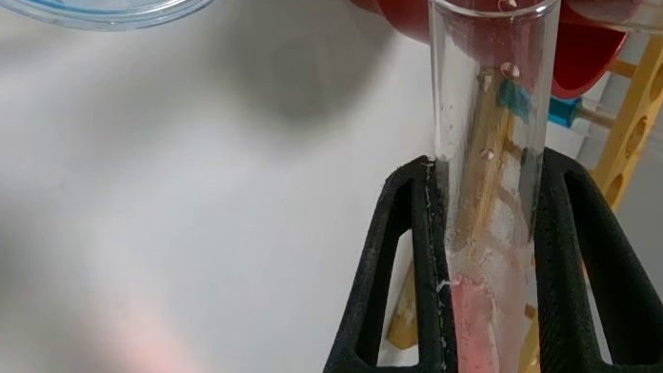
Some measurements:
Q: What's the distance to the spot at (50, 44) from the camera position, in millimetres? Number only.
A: 165
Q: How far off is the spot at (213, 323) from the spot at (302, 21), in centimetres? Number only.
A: 12.1
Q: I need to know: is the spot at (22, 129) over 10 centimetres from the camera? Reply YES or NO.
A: YES
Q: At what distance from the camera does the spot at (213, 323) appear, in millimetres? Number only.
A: 252
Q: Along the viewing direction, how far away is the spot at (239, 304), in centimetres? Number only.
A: 25.9
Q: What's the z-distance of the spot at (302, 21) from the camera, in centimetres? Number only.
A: 22.1
